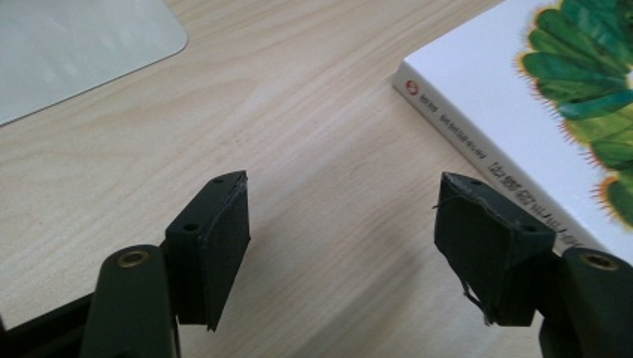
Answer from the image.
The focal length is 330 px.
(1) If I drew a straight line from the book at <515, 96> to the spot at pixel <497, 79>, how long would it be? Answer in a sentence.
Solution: It's about 0.4 inches.
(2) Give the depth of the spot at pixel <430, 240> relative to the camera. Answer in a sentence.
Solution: It's roughly 4.6 inches from the lens.
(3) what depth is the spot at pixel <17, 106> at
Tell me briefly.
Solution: Close to 5.1 inches.
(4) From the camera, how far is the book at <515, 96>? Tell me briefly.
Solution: Roughly 5.0 inches from the viewpoint.
